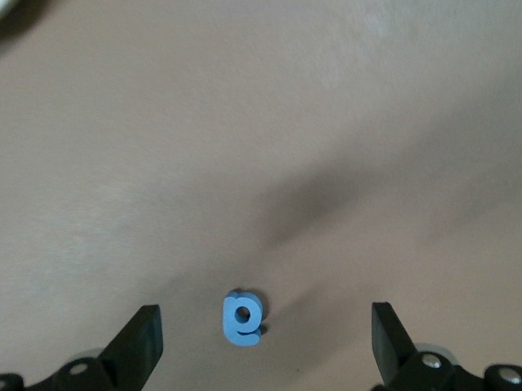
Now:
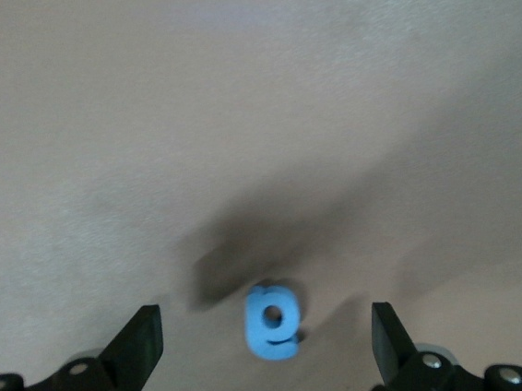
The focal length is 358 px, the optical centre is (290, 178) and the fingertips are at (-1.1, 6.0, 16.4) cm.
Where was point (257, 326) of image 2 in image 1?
[231, 320]
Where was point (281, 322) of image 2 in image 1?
[249, 318]
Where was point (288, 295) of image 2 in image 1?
[255, 300]
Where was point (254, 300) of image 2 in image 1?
[230, 301]
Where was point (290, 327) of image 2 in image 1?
[256, 323]
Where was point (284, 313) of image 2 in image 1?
[252, 312]
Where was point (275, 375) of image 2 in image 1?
[242, 357]
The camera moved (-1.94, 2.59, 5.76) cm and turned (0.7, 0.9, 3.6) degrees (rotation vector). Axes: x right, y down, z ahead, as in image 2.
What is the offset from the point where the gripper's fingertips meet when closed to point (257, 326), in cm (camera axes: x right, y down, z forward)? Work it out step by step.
Match in image 1: (231, 320)
Lens distortion: small
With the camera's turn undone = (231, 320) rotated by (-0.7, -0.9, -3.6) degrees = (234, 329)
Shift in x = 234 - 257 = -23 px
Pixels from centre = 234 - 290 = -56 px
Depth = (focal length × move right - pixels from centre × move ahead) / shift = (358 × (-1.94) - (-56) × 5.76) / (-23) = (-694.52 - (-322.56)) / (-23) = -371.96 / (-23) = 16.2 cm
Right of the camera = (x - centre x) × depth / focal length = (257 - 290) × 16.2 / 358 = -1.5 cm
Down from the camera = (y - centre y) × depth / focal length = (326 - 178) × 16.2 / 358 = 6.7 cm
Offset = (right, down, depth) - fingertips = (-1.5, 6.7, 16.2) - (-1.1, 6.0, 16.4) = (-0.4, 0.7, -0.2) cm
Between the fingers? yes
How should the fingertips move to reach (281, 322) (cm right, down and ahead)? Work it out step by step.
Match in image 1: (249, 318)
Lens distortion: small
With the camera's turn undone = (249, 318) rotated by (-0.7, -0.9, -3.6) degrees = (252, 326)
Shift in x = 252 - 281 = -29 px
Pixels from centre = 252 - 290 = -38 px
Depth = (focal length × move right - pixels from centre × move ahead) / shift = (358 × (-1.94) - (-38) × 5.76) / (-29) = (-694.52 - (-218.88)) / (-29) = -475.64 / (-29) = 16.4 cm
Right of the camera = (x - centre x) × depth / focal length = (281 - 290) × 16.4 / 358 = -0.4 cm
Down from the camera = (y - centre y) × depth / focal length = (322 - 178) × 16.4 / 358 = 6.6 cm
Offset = (right, down, depth) - fingertips = (-0.4, 6.6, 16.4) - (-1.1, 6.0, 16.4) = (0.7, 0.6, 0.0) cm
Between the fingers? yes
